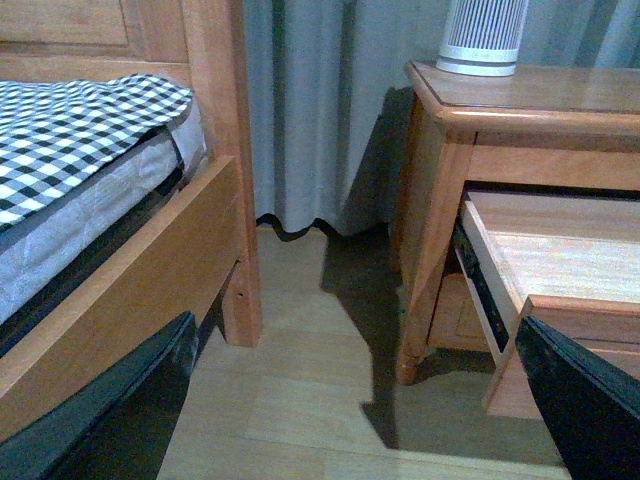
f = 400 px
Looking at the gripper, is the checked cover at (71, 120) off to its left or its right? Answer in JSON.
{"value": "left"}
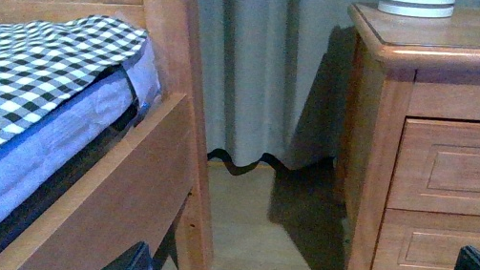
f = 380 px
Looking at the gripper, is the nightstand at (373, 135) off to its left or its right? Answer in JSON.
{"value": "right"}
